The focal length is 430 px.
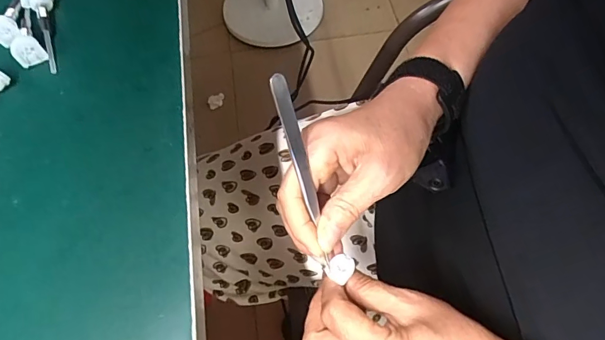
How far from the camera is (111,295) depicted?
0.668 feet

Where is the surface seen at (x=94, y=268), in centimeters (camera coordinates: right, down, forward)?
(-10.3, 4.8, 21.0)

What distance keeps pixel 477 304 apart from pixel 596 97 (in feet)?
0.55

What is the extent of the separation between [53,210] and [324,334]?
17.3cm

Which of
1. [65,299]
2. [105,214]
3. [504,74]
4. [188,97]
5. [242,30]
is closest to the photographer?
[65,299]

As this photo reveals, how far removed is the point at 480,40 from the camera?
1.037 feet

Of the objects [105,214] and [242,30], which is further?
[242,30]

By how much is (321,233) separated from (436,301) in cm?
8.5

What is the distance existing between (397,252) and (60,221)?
0.904ft

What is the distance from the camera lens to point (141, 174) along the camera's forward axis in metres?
0.23

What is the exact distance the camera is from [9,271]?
0.693ft

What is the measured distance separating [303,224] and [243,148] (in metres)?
0.28

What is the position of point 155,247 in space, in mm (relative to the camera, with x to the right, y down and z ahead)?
(-74, 39, 214)

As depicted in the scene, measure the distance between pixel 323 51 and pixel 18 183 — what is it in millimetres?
1008

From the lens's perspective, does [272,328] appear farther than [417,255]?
Yes

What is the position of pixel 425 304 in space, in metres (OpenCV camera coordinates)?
(0.076, 0.083, 0.266)

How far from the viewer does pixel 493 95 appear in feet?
0.94

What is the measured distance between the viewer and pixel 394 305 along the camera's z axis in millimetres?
271

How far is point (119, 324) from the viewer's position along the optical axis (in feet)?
0.65

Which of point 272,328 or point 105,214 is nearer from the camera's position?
point 105,214

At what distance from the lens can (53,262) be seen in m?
0.21

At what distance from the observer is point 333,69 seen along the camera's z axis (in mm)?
1202

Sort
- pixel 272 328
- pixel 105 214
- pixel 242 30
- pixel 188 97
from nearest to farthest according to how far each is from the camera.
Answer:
1. pixel 105 214
2. pixel 188 97
3. pixel 272 328
4. pixel 242 30
